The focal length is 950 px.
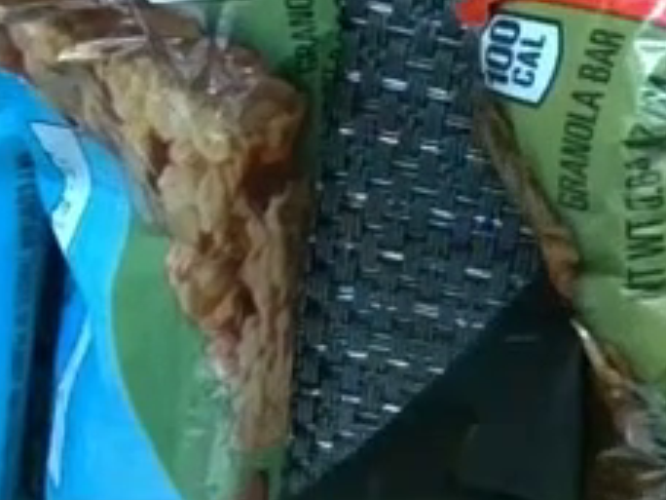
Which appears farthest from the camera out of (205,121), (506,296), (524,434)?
(506,296)

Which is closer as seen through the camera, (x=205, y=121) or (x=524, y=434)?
(x=524, y=434)

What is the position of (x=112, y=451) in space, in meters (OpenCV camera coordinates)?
(-0.021, 0.020, 0.106)

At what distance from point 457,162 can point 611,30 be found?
0.036 meters

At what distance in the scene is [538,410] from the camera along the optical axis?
7.0cm

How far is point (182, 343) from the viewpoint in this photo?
0.319 ft

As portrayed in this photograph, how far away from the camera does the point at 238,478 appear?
10.5 cm

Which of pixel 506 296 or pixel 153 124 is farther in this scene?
pixel 506 296

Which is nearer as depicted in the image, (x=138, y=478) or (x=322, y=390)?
(x=138, y=478)

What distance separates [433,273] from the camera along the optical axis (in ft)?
0.378

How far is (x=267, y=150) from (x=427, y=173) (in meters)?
0.025

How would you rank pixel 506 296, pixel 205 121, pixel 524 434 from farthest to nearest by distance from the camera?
pixel 506 296 → pixel 205 121 → pixel 524 434

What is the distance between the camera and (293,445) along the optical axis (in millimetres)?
132

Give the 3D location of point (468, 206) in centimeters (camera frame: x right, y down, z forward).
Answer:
(1.6, -0.5, 11.0)

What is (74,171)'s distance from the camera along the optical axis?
103 mm

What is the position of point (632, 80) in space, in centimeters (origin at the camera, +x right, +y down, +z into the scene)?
(2.4, -1.4, 7.4)

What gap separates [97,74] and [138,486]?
4.4 centimetres

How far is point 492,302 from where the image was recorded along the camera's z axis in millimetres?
115

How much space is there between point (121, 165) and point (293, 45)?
0.019 meters

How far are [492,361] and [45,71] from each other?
45 mm

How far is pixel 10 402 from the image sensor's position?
0.118m

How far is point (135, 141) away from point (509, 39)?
3.3cm

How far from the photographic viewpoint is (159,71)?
3.38 inches
